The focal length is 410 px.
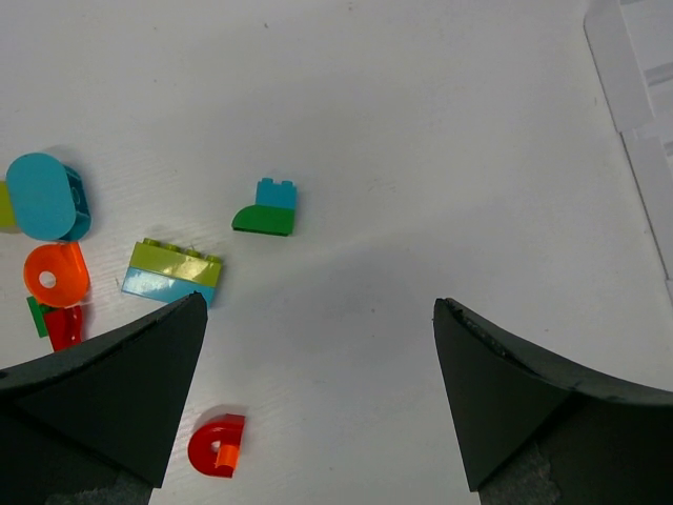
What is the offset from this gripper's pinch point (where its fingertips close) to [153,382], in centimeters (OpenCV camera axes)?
(-4.2, 1.6, -4.2)

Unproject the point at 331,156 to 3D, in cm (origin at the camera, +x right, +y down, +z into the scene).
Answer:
(-0.3, -8.8, 36.8)

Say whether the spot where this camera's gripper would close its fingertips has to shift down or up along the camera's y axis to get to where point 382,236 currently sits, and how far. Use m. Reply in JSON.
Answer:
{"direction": "up", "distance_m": 0.035}

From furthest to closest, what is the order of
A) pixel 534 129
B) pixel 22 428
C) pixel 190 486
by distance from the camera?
pixel 534 129 → pixel 190 486 → pixel 22 428

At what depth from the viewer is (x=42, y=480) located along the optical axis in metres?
0.069

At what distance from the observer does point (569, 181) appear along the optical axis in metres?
0.422

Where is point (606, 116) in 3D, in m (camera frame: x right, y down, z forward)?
(0.291, -0.149, 0.436)

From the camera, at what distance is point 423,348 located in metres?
0.380

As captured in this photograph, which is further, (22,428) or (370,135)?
(370,135)

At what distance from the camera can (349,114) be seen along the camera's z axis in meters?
0.373

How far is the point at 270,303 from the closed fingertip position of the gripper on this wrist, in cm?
20.9

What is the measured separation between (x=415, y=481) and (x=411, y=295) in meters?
0.170

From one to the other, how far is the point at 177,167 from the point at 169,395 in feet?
0.857

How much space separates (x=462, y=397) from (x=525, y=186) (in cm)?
34.6

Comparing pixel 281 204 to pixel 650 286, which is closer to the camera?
pixel 281 204

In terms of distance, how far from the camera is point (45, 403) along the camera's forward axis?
2.64 inches

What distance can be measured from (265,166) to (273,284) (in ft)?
0.334

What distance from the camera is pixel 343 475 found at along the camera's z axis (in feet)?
1.179

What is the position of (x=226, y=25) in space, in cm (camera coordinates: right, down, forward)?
(-9.4, -19.8, 35.2)

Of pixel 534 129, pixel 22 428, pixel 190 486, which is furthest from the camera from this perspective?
pixel 534 129

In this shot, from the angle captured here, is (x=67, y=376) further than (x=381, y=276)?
No

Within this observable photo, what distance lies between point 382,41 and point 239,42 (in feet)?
0.431

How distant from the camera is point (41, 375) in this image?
0.075m

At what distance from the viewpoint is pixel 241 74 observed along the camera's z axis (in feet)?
1.160

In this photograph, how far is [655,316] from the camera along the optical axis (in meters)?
0.440

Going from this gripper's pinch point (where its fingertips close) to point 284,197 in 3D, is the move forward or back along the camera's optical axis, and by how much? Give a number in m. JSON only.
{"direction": "forward", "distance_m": 0.178}

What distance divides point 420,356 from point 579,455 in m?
0.324
